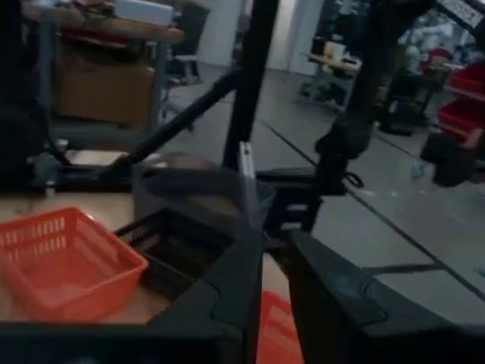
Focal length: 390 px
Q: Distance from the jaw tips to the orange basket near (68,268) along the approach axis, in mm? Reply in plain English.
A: Along where the gripper points, the separation between its tips and the orange basket near (68,268) is 319 mm.
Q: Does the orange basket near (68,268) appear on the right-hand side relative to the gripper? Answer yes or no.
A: No.
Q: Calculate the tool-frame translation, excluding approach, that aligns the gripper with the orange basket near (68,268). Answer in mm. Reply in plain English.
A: Aligning the claw with the orange basket near (68,268) in the tool frame takes 229 mm to the left and 207 mm down.
